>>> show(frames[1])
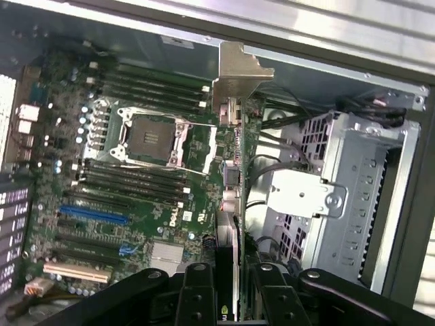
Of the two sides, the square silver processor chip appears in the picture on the left.
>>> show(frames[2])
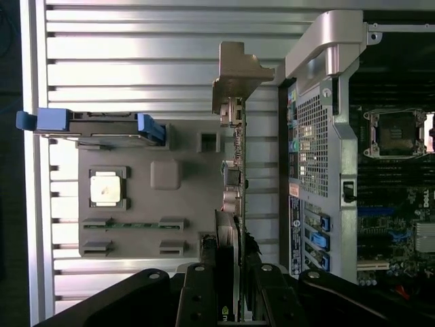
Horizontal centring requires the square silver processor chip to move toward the right.
